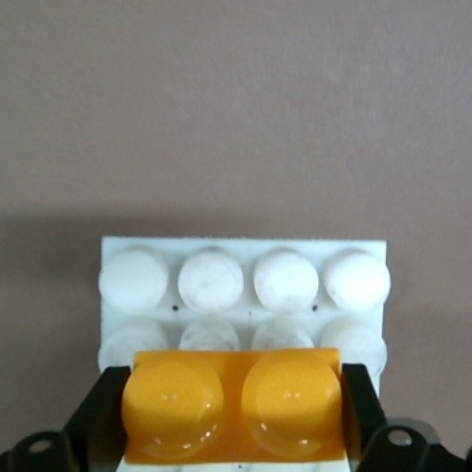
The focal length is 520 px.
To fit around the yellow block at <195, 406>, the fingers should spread 2.9 cm.
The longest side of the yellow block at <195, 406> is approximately 5.7 cm.
